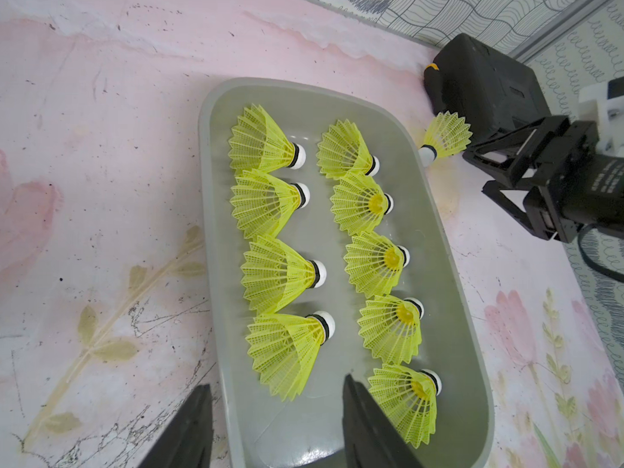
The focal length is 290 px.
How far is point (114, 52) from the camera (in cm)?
28.2
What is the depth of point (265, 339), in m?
0.240
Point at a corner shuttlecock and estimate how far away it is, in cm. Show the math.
Position in the image: (360, 202)
Edges: (337, 184), (377, 224)
Apparent size = √((377 - 337)² + (224 - 184)²) = 57 px
Physical size ≈ 6.2 cm
Distance from the camera = focal length · physical size / apparent size = 290 · 6.2 / 57 = 31.5 cm
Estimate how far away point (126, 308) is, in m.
0.225
